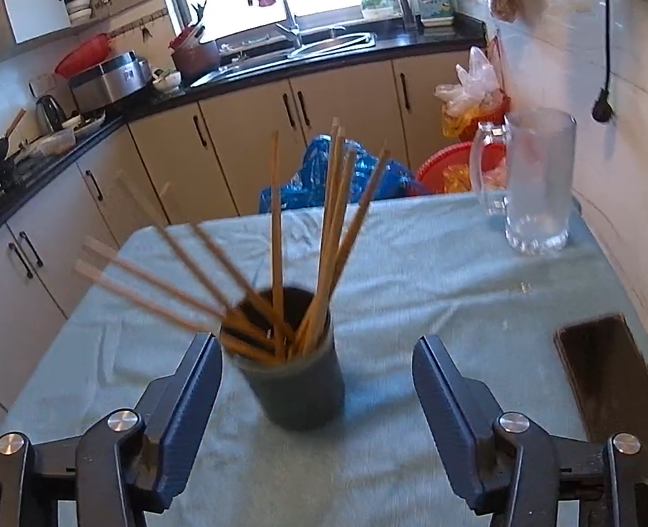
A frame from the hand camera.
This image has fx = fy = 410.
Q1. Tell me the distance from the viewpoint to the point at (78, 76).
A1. ~133.0 cm

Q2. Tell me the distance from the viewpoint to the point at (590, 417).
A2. ~25.3 cm

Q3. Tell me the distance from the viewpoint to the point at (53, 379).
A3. ~40.8 cm

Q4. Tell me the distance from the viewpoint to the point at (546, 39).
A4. ~66.0 cm

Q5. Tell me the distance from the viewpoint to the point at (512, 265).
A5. ~41.5 cm

